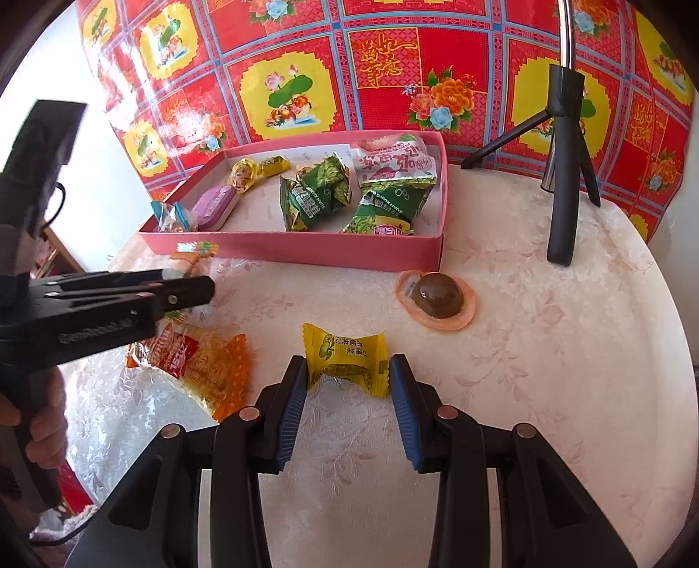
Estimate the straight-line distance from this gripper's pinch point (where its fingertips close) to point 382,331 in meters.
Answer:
0.026

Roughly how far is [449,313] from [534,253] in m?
0.091

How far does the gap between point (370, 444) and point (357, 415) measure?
0.016 meters

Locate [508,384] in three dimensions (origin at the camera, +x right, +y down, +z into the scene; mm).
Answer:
(79, 46, 111)

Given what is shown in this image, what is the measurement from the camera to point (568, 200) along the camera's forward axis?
0.134 metres

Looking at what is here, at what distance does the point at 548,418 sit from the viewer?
0.311 ft

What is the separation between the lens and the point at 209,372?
0.402 ft

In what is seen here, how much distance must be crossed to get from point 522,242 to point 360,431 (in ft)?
0.552

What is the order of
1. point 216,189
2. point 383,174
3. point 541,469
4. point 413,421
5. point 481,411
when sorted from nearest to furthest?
1. point 541,469
2. point 413,421
3. point 481,411
4. point 383,174
5. point 216,189

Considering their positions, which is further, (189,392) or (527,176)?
(527,176)

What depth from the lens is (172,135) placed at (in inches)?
11.32

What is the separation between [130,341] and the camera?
79mm

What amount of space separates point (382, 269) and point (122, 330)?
5.64 inches

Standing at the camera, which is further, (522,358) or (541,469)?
(522,358)

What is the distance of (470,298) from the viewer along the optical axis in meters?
0.141

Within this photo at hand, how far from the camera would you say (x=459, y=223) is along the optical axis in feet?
0.613

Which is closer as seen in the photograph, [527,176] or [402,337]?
[402,337]

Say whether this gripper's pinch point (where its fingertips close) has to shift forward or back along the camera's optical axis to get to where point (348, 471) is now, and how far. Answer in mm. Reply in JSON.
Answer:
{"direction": "back", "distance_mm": 30}

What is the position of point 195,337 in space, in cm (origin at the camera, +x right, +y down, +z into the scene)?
(-8.8, 2.5, 13.3)

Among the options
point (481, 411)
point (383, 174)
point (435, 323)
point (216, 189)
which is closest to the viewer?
point (481, 411)

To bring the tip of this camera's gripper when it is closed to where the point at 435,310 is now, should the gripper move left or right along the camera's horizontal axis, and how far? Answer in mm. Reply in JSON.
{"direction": "right", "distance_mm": 44}

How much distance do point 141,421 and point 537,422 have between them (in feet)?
0.752

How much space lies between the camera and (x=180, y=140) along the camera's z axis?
0.968ft

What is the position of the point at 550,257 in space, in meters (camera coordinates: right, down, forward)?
(0.142, -0.025, 0.150)

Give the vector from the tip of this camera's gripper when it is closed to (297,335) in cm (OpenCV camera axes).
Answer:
(-3.1, -1.3, 1.9)

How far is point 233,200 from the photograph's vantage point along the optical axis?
23.4 centimetres

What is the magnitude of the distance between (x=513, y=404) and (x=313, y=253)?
14.4 cm
